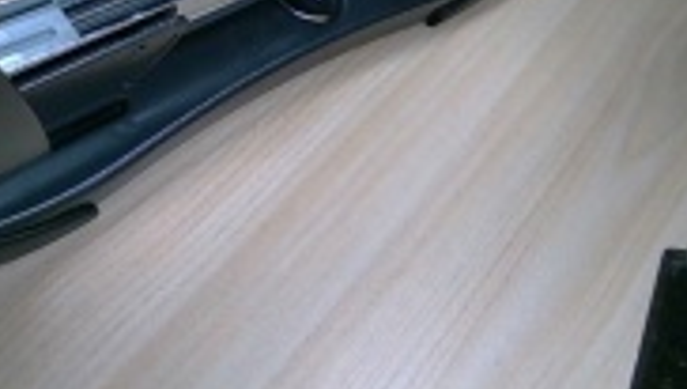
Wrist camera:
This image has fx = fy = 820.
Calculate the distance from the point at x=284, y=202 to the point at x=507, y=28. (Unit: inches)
4 inches

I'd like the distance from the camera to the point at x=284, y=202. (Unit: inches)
9 inches

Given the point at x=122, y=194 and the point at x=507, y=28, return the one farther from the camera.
the point at x=507, y=28

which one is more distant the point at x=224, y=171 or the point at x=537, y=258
the point at x=537, y=258

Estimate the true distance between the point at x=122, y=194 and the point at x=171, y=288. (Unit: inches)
1 inch

